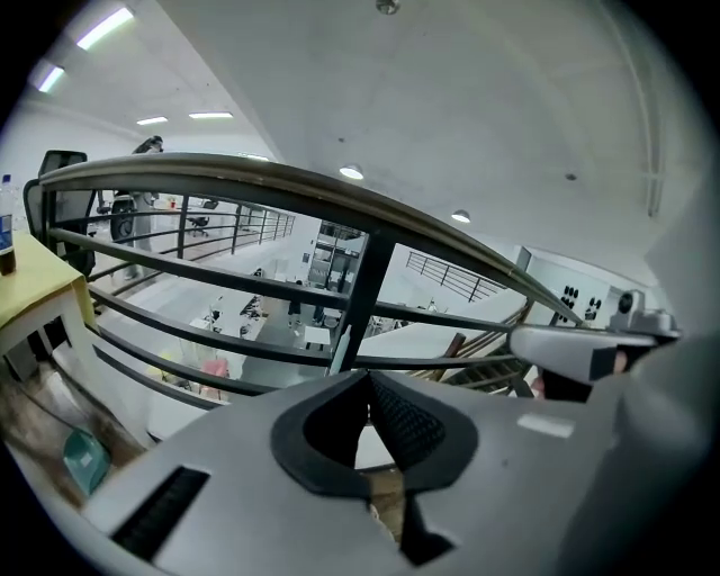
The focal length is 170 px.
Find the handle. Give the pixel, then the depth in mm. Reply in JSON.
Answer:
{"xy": [339, 351], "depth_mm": 385}

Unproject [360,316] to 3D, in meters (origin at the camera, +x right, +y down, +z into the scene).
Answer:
(-0.008, 0.067, 0.387)

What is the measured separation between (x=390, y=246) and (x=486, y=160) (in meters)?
3.857

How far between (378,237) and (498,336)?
4.239 metres

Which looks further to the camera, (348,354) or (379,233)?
(348,354)

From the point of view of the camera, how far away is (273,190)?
250 mm

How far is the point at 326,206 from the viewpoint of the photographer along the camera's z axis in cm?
28.1

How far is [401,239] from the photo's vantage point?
1.106ft

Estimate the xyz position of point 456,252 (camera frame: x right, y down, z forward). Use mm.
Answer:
(220, -84, 374)

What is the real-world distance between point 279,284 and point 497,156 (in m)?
3.962

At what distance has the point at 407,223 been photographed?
31.9cm

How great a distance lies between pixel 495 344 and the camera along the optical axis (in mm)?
3155

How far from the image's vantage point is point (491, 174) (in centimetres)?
261.9

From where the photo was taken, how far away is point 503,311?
2870 mm

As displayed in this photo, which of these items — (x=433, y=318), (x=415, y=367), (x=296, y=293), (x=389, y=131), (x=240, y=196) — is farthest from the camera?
(x=389, y=131)

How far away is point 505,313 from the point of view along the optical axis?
2890 mm

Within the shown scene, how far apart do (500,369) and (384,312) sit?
4121 mm

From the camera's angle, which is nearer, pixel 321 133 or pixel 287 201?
pixel 287 201
